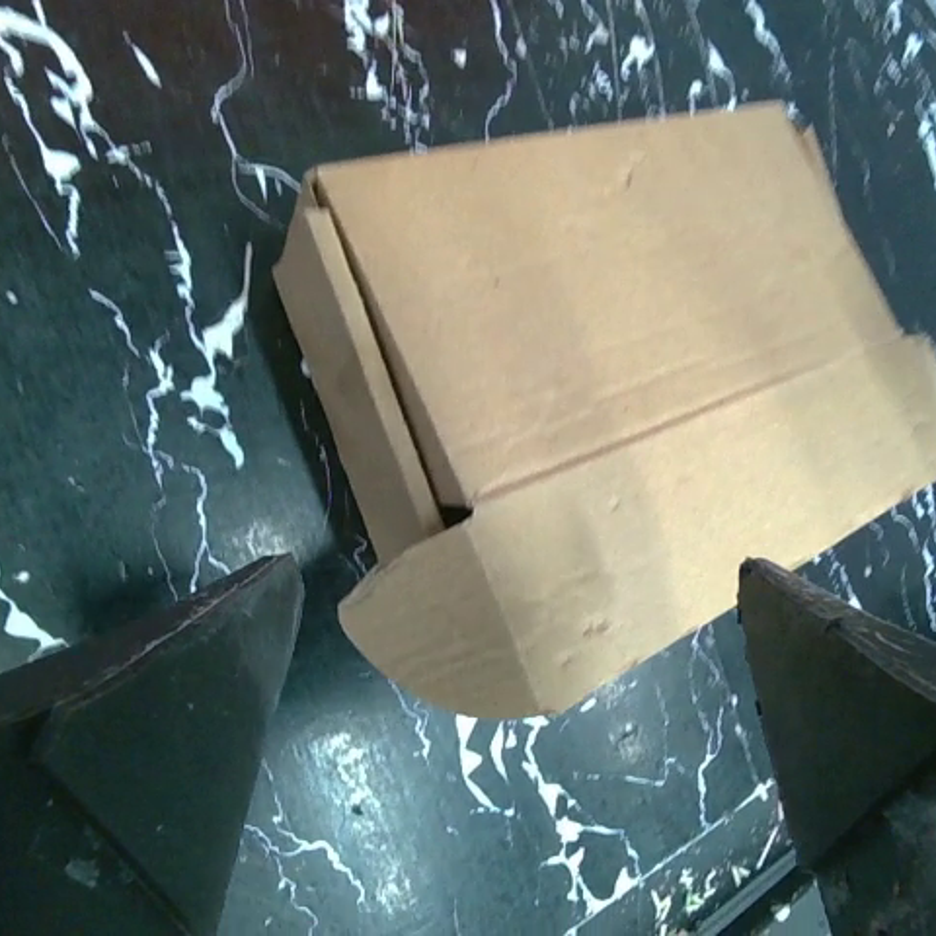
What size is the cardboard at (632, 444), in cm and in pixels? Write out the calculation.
Physical size ≈ 14.3 cm
Opposite edges: (574, 133), (670, 641)
Size in pixels = √((670 - 574)² + (641 - 133)²) = 517 px
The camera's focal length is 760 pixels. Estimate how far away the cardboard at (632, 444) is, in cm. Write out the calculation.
Depth = focal length · physical size / size in pixels = 760 · 14.3 / 517 = 21.0 cm
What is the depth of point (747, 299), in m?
0.228
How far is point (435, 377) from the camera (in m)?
0.179
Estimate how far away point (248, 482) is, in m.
0.213
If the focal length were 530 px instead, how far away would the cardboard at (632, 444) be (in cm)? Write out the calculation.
Depth = focal length · physical size / size in pixels = 530 · 14.3 / 517 = 14.7 cm
